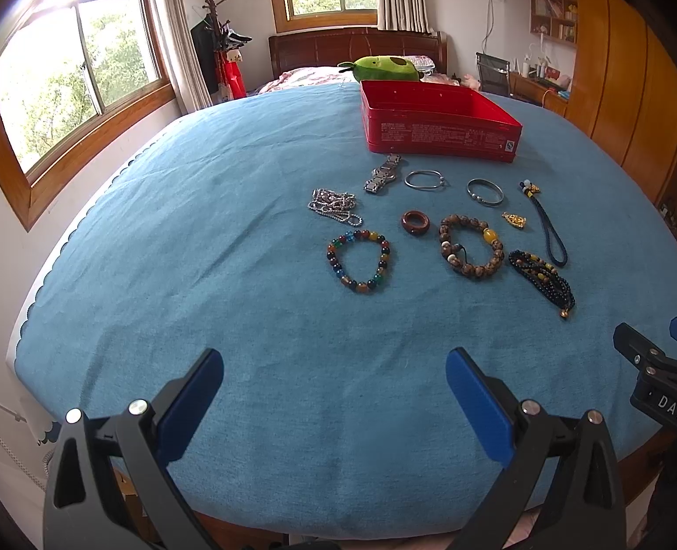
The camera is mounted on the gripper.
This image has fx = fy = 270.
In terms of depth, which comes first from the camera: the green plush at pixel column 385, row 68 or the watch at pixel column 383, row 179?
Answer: The watch
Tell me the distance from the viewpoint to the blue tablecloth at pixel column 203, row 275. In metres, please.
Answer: About 0.245 metres
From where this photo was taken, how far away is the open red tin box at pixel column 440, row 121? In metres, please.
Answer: About 0.315 metres
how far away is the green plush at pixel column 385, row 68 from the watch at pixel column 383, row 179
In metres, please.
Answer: About 0.503 metres
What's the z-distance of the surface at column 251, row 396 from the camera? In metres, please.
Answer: About 0.171 metres
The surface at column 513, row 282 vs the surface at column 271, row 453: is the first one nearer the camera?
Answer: No
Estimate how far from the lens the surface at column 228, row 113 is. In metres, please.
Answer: About 0.626 metres
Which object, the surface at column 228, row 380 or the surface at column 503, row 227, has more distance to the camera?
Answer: The surface at column 503, row 227
